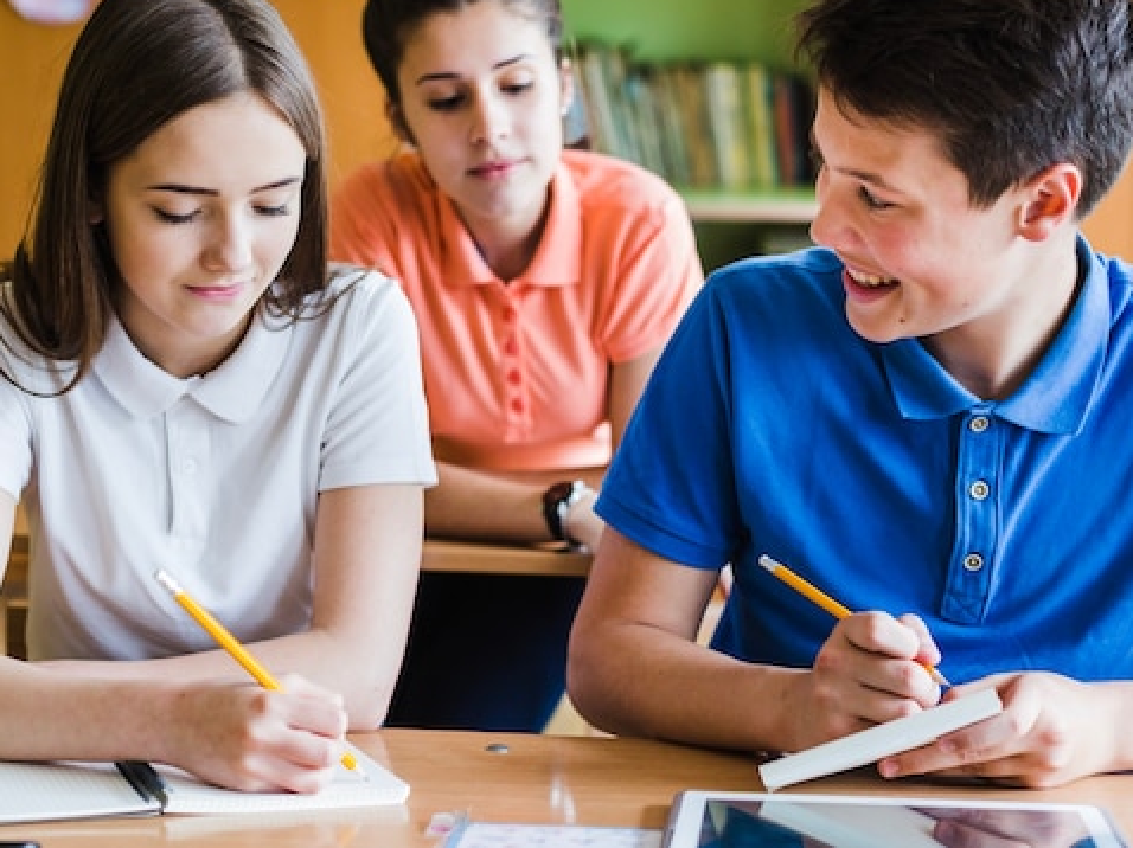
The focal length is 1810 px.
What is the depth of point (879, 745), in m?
1.20
